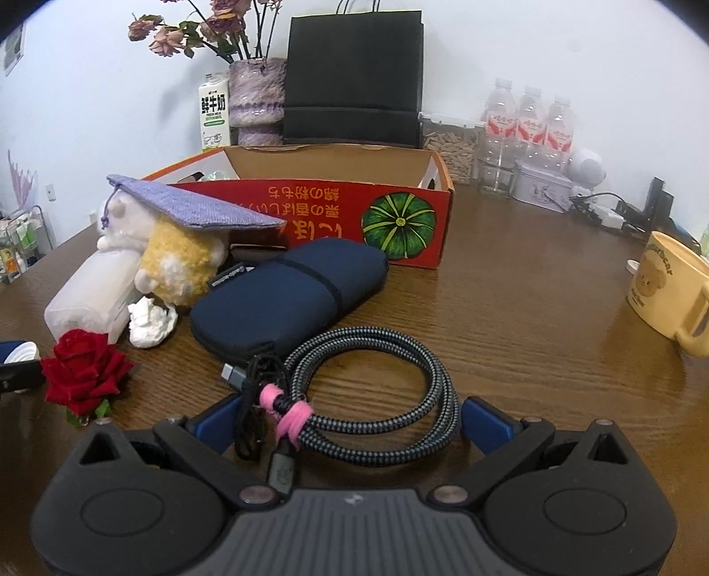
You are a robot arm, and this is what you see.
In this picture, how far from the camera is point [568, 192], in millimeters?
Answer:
About 464 mm.
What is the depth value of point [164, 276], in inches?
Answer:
About 7 in.
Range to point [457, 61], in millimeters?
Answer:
About 484 mm.
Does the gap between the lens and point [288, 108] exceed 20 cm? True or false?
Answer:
True.
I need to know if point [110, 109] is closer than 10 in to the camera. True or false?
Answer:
False.
